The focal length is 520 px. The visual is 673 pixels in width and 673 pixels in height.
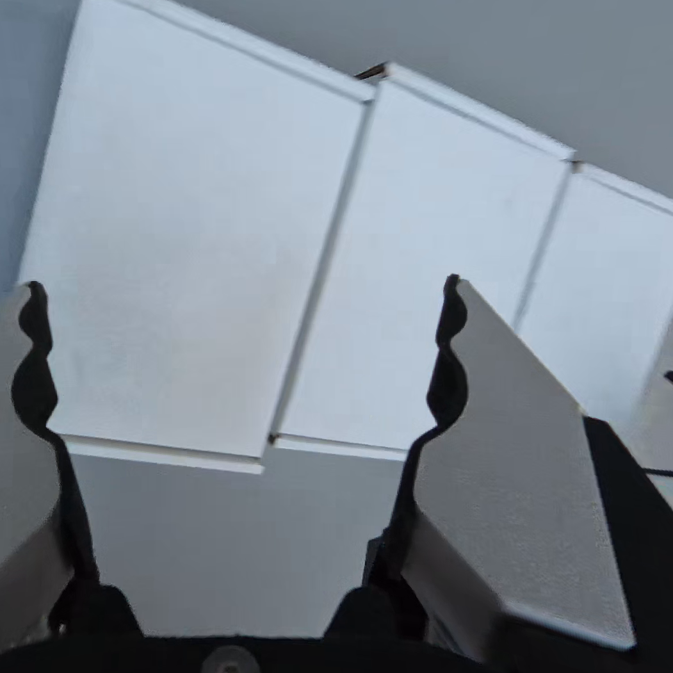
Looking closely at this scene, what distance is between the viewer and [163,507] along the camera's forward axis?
254mm

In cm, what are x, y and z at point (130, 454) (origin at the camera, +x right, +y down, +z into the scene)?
(-7.9, 4.4, 18.5)

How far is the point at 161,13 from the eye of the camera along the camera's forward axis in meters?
0.15

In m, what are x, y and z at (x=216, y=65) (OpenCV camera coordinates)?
(-0.042, -0.092, 0.167)

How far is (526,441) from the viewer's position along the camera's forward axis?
88mm

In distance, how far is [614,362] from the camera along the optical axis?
305mm

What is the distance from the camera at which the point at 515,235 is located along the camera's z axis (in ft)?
0.82

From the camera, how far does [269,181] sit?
18.6cm

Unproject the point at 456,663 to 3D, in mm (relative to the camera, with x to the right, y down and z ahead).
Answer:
(11, 32, 55)

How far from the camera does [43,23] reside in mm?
176

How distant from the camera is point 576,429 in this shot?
0.301 ft

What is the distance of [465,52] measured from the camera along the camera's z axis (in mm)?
271
